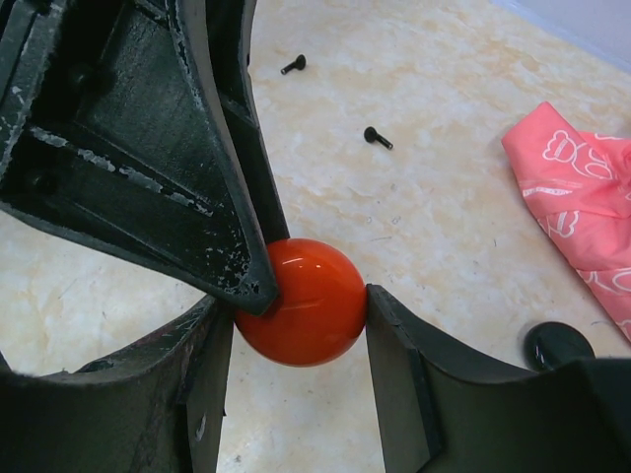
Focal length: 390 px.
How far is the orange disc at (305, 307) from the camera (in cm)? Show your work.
Real span ~ 4.4 cm
Edge pixels: (280, 362), (333, 248)
Span in the image = sqrt((333 - 280)**2 + (362 - 248)**2) = 126 px
Distance = focal length * real span / span in the image = 390 * 4.4 / 126 = 13.6 cm
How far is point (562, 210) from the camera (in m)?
0.32
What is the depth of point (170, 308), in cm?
30.6
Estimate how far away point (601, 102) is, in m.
0.45
